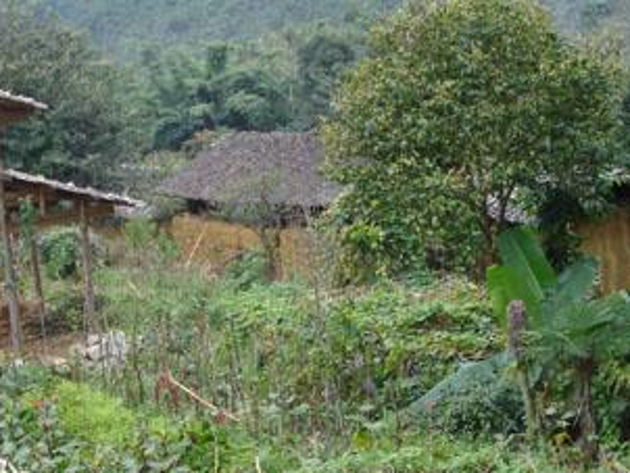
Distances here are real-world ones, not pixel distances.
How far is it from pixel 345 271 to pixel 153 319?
4.25 meters

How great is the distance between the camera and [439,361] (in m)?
8.71

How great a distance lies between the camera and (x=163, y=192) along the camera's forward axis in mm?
25530

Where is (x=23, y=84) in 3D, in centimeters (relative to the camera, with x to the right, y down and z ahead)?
(-687, -360, 2721)

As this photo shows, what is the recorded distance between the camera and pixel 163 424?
262 inches

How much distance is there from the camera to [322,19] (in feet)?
151

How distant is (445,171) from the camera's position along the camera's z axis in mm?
13941

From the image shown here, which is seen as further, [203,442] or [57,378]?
[57,378]

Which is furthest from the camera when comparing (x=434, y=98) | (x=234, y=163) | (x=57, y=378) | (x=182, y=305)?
(x=234, y=163)

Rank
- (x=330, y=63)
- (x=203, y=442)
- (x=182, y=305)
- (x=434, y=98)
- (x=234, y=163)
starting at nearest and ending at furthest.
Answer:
1. (x=203, y=442)
2. (x=182, y=305)
3. (x=434, y=98)
4. (x=234, y=163)
5. (x=330, y=63)

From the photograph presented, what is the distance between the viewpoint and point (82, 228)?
14.5 meters

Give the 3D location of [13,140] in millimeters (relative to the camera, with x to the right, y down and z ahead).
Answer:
(-7172, -2282, 27442)

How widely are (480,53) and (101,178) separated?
16.1 meters

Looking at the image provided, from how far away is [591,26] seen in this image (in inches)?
1457

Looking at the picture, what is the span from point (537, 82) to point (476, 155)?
3.50 ft

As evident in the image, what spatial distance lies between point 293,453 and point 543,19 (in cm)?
922

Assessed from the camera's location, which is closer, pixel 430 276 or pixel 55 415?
pixel 55 415

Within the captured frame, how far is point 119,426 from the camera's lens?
22.5 ft

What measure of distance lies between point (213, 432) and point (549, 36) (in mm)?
8982

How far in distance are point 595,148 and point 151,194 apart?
1470cm

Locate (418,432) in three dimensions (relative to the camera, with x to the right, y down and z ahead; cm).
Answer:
(59, 113, 691)

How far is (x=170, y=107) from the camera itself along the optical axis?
37293 mm

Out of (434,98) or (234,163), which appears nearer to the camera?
(434,98)
